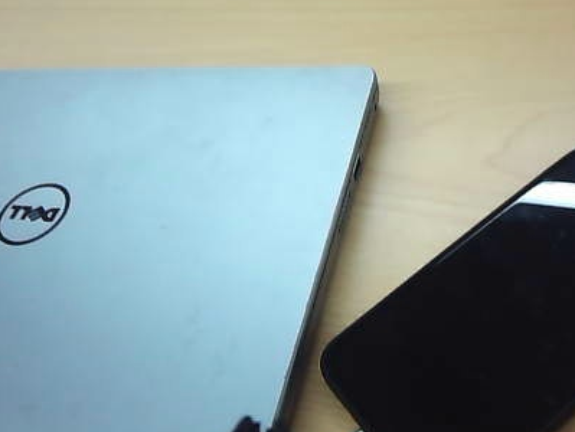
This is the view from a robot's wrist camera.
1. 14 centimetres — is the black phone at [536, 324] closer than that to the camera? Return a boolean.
false
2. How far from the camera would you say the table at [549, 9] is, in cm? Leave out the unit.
37.5
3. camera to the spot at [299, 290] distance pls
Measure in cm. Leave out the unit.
27.5
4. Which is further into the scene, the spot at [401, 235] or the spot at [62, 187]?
spot at [62, 187]
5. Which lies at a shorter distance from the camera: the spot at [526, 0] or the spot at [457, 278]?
spot at [457, 278]
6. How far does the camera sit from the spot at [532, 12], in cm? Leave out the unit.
37.7
